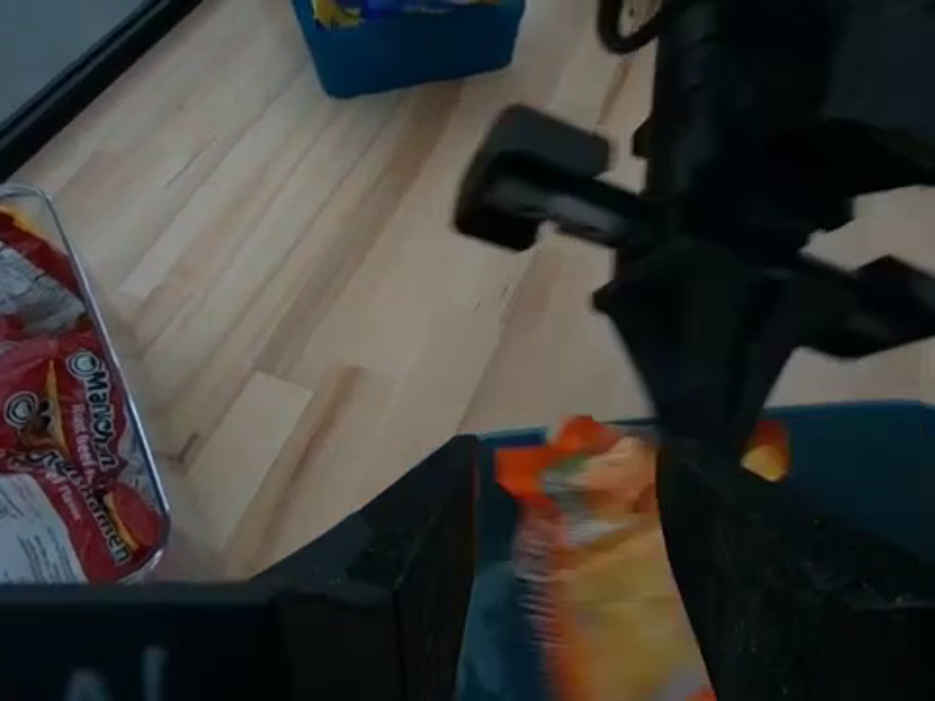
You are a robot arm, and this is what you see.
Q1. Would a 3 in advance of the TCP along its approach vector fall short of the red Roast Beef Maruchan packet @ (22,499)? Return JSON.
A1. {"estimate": true}

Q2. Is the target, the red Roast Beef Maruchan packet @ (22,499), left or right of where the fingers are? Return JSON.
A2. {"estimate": "left"}

